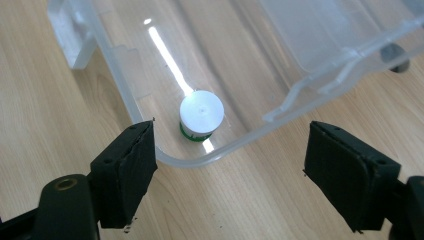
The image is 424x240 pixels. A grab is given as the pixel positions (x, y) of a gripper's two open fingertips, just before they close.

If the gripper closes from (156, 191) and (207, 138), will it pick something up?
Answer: No

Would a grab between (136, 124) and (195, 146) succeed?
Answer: No

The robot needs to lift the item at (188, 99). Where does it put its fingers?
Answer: [[170, 109], [227, 130]]

